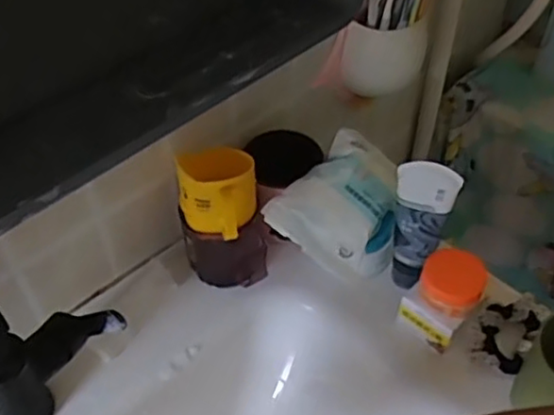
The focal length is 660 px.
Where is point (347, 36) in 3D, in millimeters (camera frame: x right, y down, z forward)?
(79, -191, 735)

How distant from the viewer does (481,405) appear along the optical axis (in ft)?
2.136

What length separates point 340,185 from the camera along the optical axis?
25.73 inches

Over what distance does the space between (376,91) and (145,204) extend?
1.049 feet

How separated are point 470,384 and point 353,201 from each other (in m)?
0.213

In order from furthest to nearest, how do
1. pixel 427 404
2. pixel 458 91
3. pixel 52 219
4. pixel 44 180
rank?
pixel 458 91, pixel 427 404, pixel 52 219, pixel 44 180

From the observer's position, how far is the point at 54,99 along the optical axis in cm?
49.0

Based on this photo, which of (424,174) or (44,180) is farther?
(424,174)

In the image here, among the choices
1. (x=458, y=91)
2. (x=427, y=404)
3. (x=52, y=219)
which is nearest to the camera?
(x=52, y=219)

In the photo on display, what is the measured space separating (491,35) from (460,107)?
5.96 inches

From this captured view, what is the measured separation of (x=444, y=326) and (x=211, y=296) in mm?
244

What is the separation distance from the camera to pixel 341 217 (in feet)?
2.133

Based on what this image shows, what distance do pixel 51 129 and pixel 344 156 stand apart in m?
0.304

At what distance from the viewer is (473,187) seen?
1.026m

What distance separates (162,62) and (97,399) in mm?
333

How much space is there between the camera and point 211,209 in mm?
622

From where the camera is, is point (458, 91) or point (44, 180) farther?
point (458, 91)

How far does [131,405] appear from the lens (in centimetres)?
64.3

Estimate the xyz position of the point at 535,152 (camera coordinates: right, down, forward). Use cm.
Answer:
(35.4, -7.6, 91.3)

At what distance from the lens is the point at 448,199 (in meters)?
0.614

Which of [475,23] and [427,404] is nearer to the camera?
[427,404]

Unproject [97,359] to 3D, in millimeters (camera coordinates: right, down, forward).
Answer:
(-177, 151, 642)

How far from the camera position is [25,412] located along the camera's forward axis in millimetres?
588
